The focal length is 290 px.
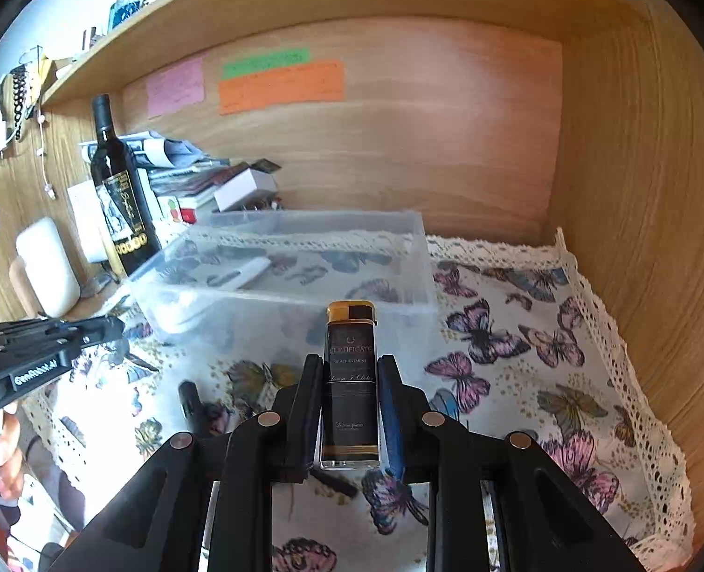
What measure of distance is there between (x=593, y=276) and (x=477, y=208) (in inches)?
7.96

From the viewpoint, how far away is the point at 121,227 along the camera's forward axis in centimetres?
29.8

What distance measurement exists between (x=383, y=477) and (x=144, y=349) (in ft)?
0.80

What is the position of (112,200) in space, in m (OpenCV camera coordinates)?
(-0.319, -0.119, 0.273)

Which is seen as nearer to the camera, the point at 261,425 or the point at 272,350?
the point at 261,425

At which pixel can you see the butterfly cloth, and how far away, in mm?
(518, 359), 211 mm

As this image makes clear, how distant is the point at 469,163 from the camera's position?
354 millimetres

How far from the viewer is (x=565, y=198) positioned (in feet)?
0.97

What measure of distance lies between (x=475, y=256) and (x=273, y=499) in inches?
13.12

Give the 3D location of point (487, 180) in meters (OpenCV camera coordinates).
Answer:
(0.193, -0.152, 0.359)

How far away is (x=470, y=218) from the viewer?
39.8cm

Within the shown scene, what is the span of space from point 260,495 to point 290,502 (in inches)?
4.53

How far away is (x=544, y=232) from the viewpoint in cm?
36.5

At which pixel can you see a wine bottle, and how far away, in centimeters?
[117,191], 27.4 centimeters

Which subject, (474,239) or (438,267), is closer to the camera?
(438,267)

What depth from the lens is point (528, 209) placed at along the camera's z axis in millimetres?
363

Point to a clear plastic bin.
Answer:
(280, 285)

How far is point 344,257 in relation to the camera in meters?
0.36

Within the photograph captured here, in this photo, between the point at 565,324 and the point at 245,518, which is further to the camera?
the point at 565,324

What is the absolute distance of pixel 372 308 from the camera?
134mm
